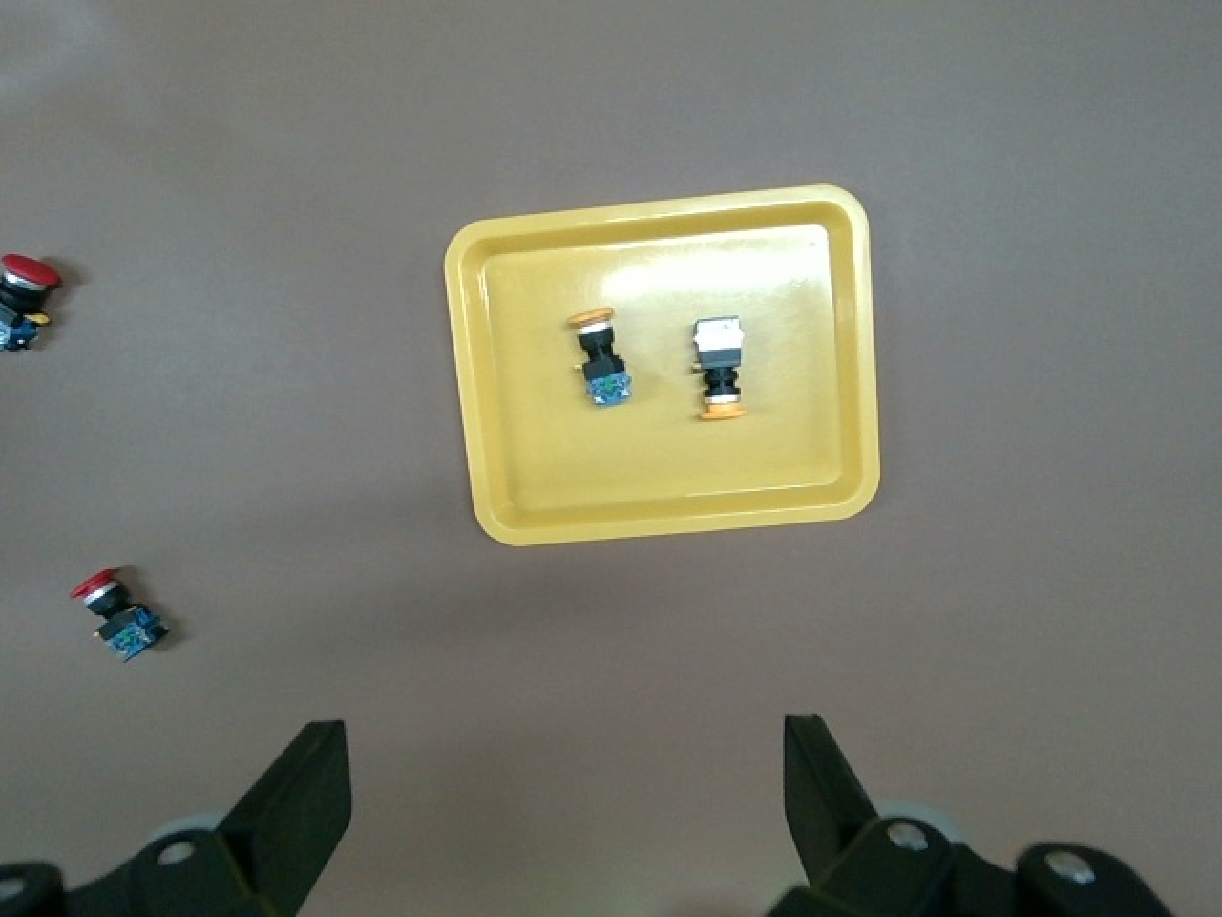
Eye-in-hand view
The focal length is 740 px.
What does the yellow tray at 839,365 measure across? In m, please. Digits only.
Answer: 0.332
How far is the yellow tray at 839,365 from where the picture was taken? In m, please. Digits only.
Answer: 0.607
